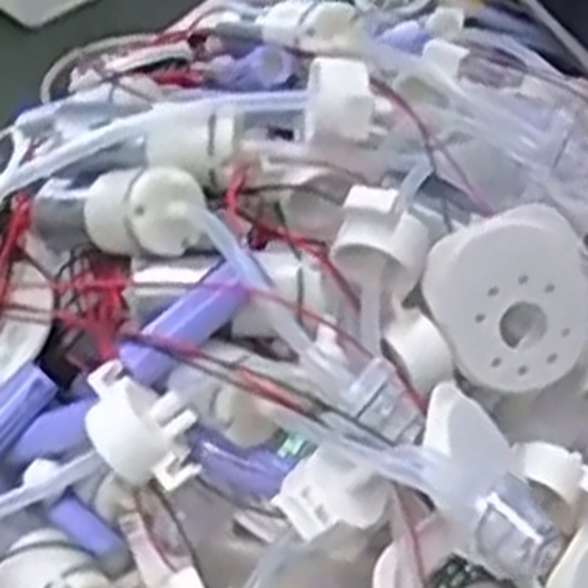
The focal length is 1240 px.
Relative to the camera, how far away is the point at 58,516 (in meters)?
0.40

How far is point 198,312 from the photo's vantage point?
0.36m

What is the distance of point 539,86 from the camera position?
569 millimetres

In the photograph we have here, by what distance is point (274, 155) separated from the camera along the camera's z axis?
1.335 feet

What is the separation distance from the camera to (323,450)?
351 mm

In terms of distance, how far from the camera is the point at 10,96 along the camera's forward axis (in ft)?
2.41

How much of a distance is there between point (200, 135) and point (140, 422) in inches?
3.70

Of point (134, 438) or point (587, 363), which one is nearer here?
point (134, 438)

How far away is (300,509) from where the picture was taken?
342 mm

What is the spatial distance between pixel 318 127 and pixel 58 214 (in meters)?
0.09

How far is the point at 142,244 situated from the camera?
0.38 metres

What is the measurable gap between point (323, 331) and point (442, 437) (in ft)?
0.16

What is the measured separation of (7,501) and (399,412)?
13.1 centimetres

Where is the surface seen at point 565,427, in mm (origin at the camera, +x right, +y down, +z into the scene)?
(92, 45, 414)

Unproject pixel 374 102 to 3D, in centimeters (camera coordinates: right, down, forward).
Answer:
(2.5, -6.0, 38.9)

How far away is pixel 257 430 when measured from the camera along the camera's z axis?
14.53 inches

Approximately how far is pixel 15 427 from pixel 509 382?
157mm

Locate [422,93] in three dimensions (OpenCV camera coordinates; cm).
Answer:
(4.3, -6.7, 41.5)

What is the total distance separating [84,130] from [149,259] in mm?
48
